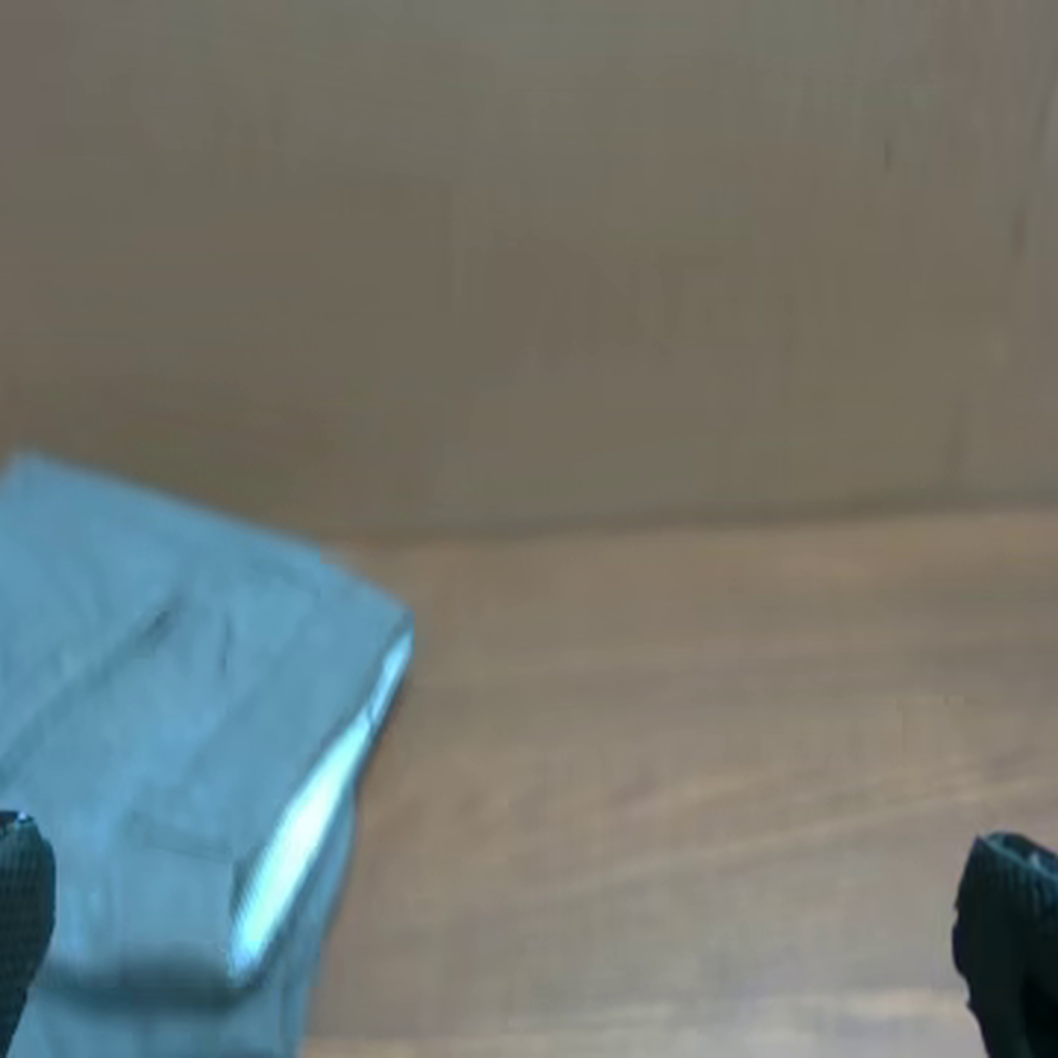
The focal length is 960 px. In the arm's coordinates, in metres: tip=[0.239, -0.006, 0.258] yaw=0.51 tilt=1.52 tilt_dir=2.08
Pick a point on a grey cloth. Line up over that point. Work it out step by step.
Grey cloth: pixel (113, 671)
Spot straight below the gripper: below the picture
Gap right in the picture ≈ -0.176 m
Gap up in the picture ≈ 0.267 m
Picture right, in the arm's axes = (cos(yaw), sin(yaw)) = (cos(0.51), sin(0.51)) = (0.873, 0.488)
Picture up, in the arm's axes = (-sin(yaw), cos(yaw)) = (-0.488, 0.873)
Move = gap right * picture right + gap up * picture up = -0.176 * (0.873, 0.488) + 0.267 * (-0.488, 0.873) = (-0.284, 0.147) m
New position = tip + move = (0.239, -0.006) + (-0.284, 0.147) = (-0.045, 0.141) m
Distance to move = sqrt((-0.284)^2 + 0.147^2) = 0.320 m
Already lined up (within 0.02 m)? 0.320 >= 0.02, so no
